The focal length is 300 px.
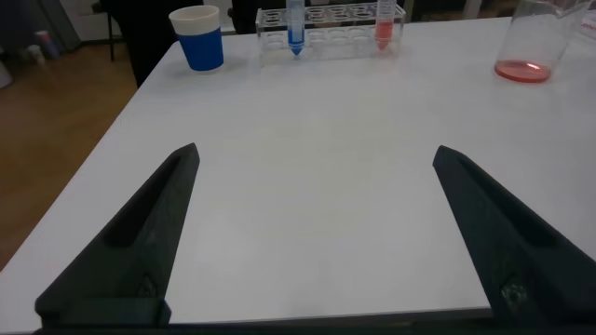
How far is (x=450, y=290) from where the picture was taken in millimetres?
216

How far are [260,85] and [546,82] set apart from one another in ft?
1.355

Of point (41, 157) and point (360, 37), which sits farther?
point (41, 157)

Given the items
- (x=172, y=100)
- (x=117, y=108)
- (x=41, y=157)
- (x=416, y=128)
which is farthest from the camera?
(x=117, y=108)

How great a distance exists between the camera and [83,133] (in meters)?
1.686

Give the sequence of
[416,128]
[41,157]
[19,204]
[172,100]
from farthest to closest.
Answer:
[41,157]
[19,204]
[172,100]
[416,128]

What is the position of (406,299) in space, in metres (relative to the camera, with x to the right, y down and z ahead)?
(0.081, 0.095, 0.213)

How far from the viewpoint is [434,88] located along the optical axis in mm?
428

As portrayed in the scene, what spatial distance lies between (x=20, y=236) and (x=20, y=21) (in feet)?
7.357

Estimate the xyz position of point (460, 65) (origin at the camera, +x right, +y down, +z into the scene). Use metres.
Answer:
(0.269, -0.162, 0.478)

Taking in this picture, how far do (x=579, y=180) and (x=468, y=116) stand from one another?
5.02 inches

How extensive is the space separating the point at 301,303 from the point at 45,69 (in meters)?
3.101

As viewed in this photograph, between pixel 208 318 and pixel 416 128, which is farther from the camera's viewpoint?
pixel 416 128

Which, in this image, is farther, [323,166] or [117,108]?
[117,108]

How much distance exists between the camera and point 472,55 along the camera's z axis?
0.501 metres

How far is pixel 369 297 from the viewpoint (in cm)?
21.6

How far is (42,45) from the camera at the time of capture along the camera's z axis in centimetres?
249.1

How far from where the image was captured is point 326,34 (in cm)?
56.2

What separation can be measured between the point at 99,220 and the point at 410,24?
644mm

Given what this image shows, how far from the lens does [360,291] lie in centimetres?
21.9

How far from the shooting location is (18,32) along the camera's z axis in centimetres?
247.3

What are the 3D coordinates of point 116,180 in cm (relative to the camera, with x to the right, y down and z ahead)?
(-19.0, 1.6, 32.3)

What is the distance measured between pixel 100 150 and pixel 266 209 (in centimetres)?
23.5
